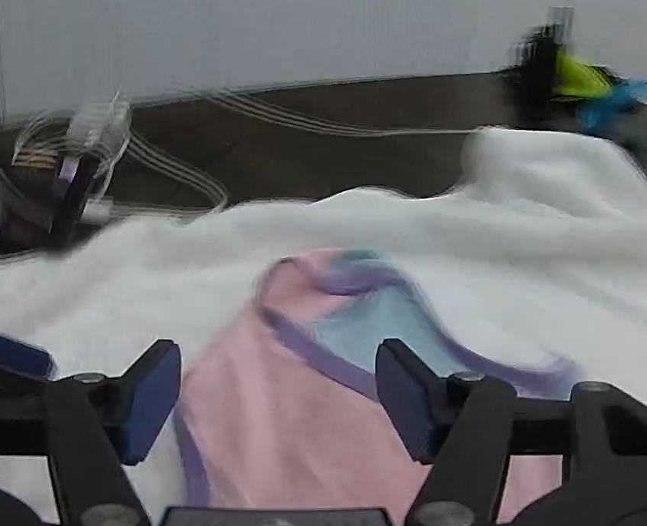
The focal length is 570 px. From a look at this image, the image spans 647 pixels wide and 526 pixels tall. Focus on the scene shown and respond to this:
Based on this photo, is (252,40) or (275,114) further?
(252,40)

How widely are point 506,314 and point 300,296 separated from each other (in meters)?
0.13

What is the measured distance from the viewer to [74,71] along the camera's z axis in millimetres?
1654

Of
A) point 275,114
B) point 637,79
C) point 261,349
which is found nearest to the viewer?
point 261,349

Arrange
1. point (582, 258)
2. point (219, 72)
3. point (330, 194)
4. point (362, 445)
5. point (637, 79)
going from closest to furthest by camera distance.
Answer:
point (362, 445), point (582, 258), point (330, 194), point (219, 72), point (637, 79)

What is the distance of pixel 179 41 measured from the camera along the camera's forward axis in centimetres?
179.0

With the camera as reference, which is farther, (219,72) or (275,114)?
(219,72)

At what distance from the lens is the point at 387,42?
2.24 metres

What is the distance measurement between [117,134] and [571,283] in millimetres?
412

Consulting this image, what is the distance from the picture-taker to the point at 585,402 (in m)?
0.08

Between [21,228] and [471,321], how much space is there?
12.04 inches

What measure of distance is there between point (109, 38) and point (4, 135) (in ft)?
4.42

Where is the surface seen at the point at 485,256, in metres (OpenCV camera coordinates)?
(0.113, -0.004, 0.391)

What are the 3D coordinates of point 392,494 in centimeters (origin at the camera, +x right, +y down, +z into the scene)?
(2.9, 9.5, 22.2)

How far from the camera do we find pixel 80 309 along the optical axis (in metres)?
0.31

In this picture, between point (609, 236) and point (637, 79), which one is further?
point (637, 79)

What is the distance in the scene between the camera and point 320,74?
2.15 m

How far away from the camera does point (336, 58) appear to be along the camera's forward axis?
2.16 metres

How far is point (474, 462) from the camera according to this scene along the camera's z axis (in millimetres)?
73

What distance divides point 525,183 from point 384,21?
6.505 ft

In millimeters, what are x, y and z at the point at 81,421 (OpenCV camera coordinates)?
(-35, 24, 78)

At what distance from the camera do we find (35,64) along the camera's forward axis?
1.57 meters

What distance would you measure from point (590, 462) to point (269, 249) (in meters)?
0.32
